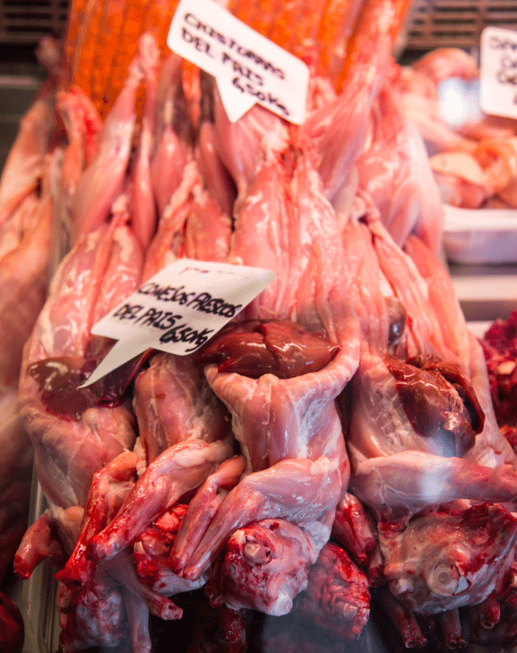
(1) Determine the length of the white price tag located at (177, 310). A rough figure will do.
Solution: 11 cm
